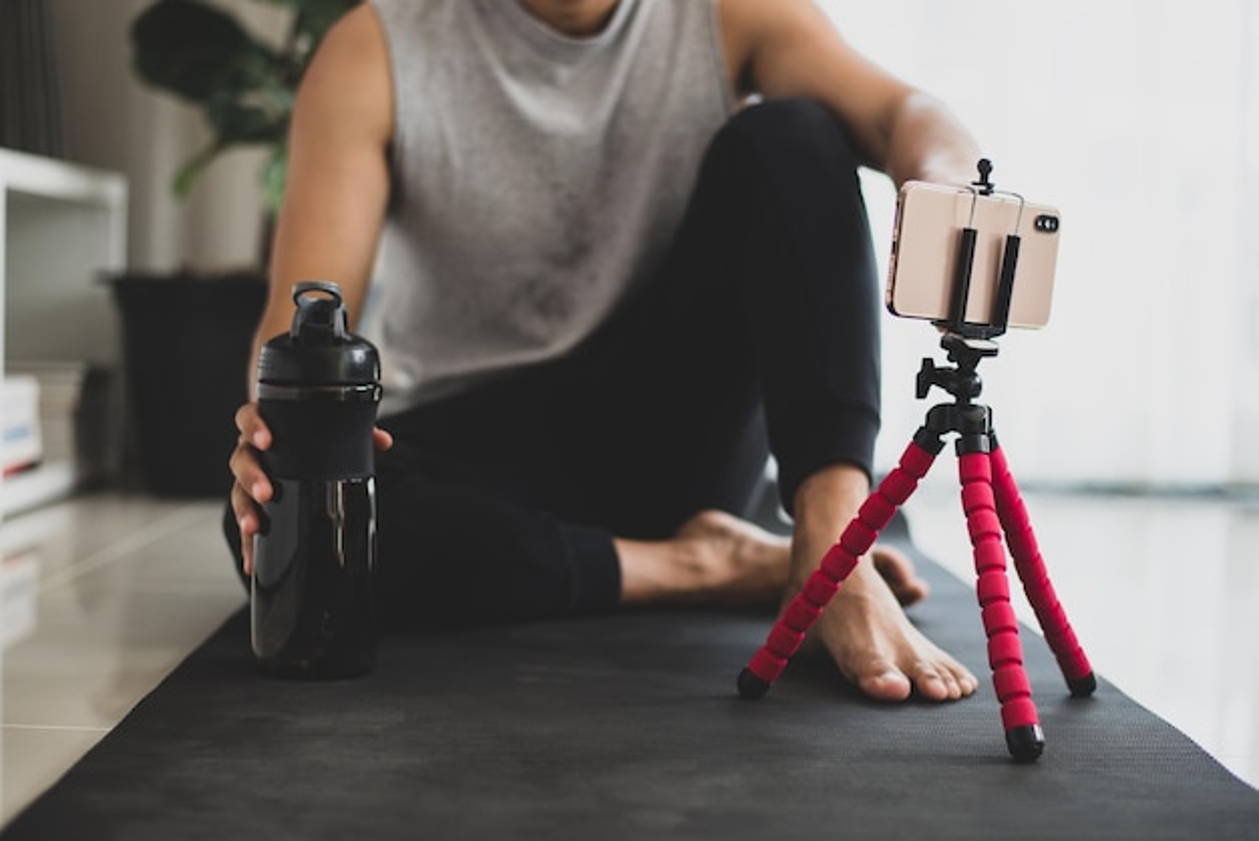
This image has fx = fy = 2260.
Is the bottle lid's width bigger than 0.03 m? (yes/no)
yes

Judging by the image, how wide do you think the smartphone is, in m?
0.07 m

Which would be longer on a tape measure, the tripod or the black shaker bottle?
the tripod

In this picture, how far from the camera is the black shaker bottle, in m?
1.30 m

the depth at the smartphone, in m?
1.16 m

I need the actual distance from the bottle lid at (x=318, y=345) to the tripod at (x=980, y=520), not the on-screen one. Give it in m.
0.38 m

